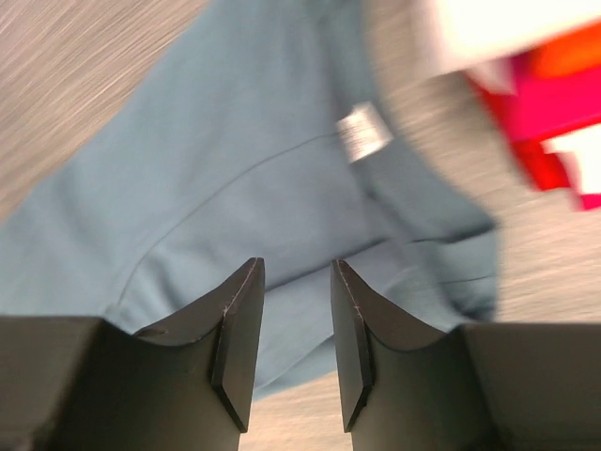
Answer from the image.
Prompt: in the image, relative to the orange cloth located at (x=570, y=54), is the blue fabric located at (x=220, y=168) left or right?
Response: left

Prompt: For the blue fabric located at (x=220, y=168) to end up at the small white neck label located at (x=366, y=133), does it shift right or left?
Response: right

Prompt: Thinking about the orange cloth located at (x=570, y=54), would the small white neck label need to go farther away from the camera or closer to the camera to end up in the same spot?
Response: closer

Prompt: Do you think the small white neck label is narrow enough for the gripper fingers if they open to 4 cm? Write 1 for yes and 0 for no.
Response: 1

